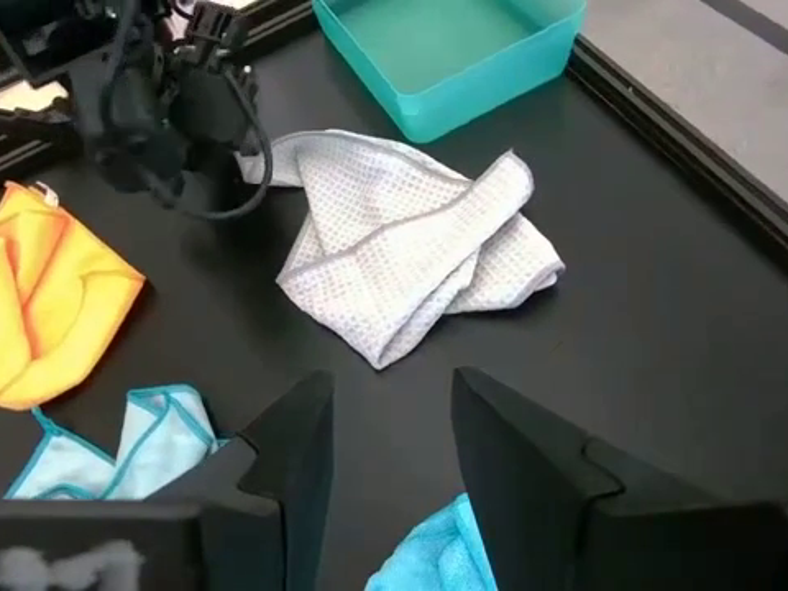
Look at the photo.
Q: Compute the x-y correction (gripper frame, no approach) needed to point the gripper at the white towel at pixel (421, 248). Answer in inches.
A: Move 2.1 inches right and 2.2 inches down.
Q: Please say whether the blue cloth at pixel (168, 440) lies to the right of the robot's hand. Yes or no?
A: No.
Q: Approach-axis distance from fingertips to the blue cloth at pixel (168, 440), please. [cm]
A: It's 22.9 centimetres.
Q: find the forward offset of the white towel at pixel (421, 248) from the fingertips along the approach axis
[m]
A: Roughly 0.312 metres.
